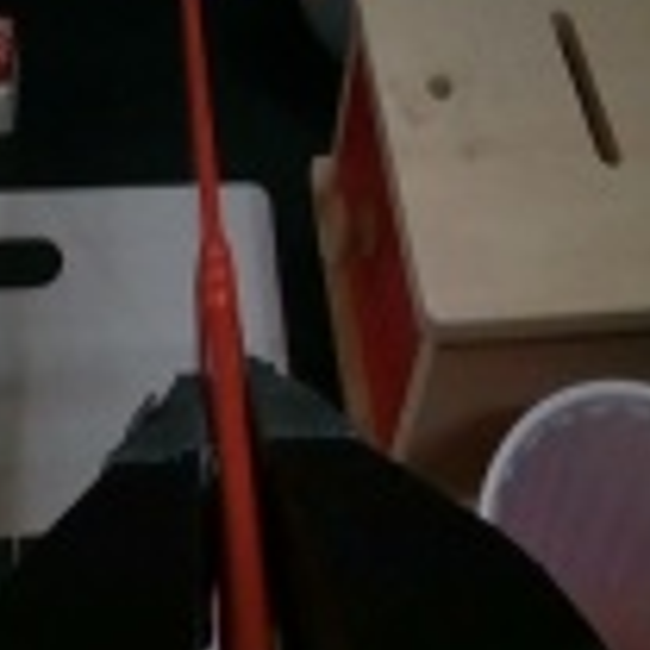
Question: How far does the camera sit from pixel (x=253, y=190), in millimetres? Reply in plain English.
Answer: Relative to the camera, pixel (x=253, y=190) sits at a depth of 463 millimeters.

Question: Is it more than 200 millimeters from the camera to pixel (x=515, y=246)? Write 1 for yes and 0 for no.
Answer: 1

Question: Of pixel (x=609, y=59) and pixel (x=328, y=146), which lies nearer to the camera? Reply in plain English.
Answer: Of pixel (x=609, y=59) and pixel (x=328, y=146), the one in front from the camera's view is pixel (x=609, y=59).

Question: What's the camera depth reading for pixel (x=21, y=234), in millimetres? Reply in plain English.
Answer: The camera sees pixel (x=21, y=234) at a depth of 432 millimeters.

